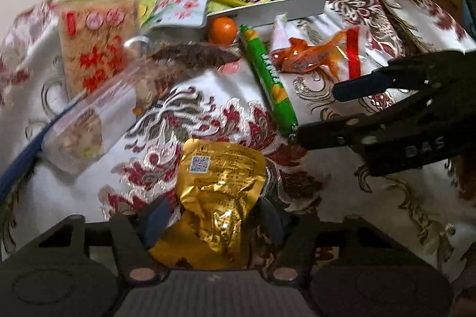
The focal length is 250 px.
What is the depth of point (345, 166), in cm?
17.4
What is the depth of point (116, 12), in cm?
17.6
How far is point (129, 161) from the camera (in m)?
0.157
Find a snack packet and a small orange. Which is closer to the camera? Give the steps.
Snack packet: pixel (220, 177), depth ≈ 15.5 cm
Small orange: pixel (222, 29), depth ≈ 22.7 cm
Compare the depths: 15.5 < 22.7
Closer to the camera: snack packet
